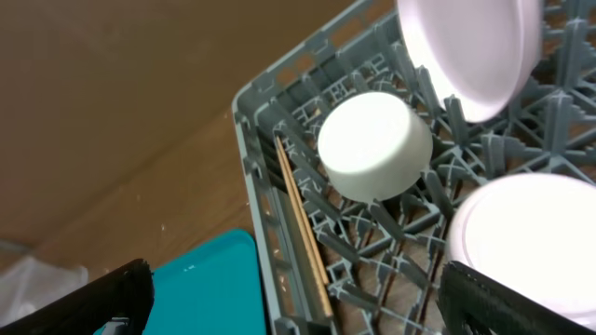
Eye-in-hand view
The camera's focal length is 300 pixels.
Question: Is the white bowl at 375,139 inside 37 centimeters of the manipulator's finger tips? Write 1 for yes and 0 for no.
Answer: 1

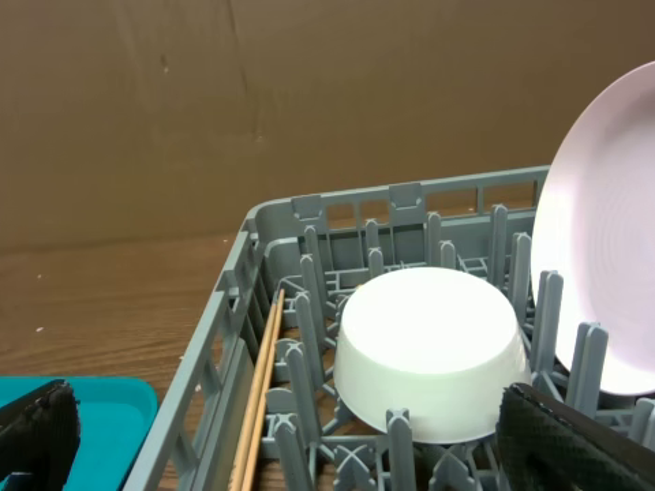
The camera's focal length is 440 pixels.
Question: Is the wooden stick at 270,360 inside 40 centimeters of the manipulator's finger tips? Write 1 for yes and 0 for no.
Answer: 1

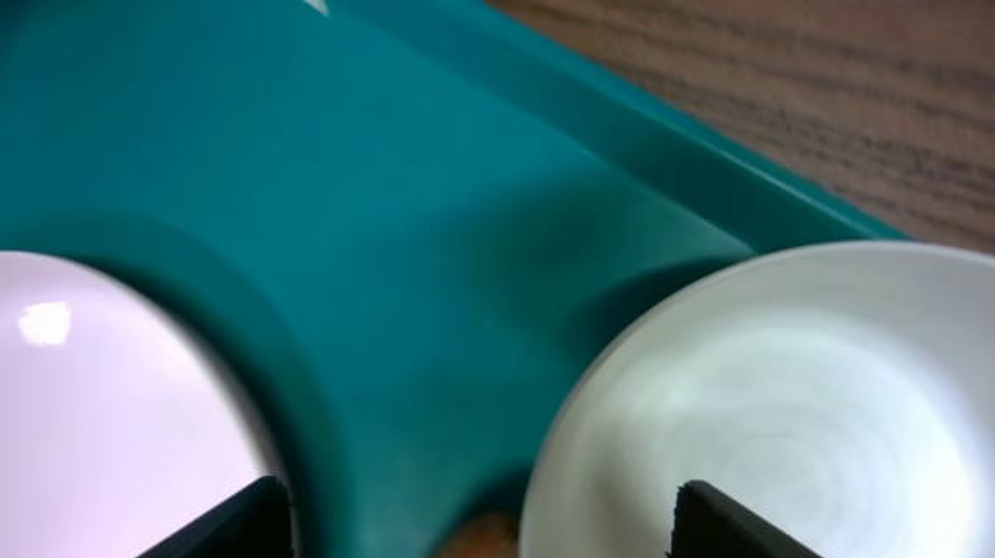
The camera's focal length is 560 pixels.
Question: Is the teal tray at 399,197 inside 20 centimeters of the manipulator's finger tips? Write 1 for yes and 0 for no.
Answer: 1

